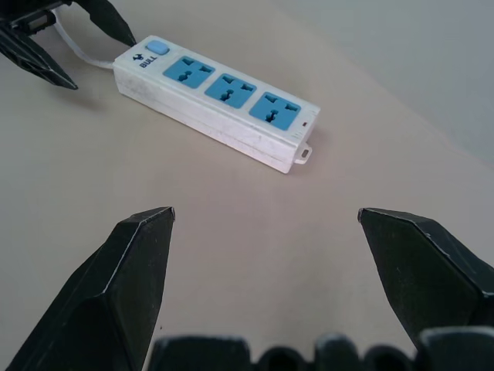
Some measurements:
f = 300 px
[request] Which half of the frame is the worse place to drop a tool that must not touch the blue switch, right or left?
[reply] Left
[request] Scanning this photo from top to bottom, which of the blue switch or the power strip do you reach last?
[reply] The power strip
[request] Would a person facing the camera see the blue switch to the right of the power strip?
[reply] Yes
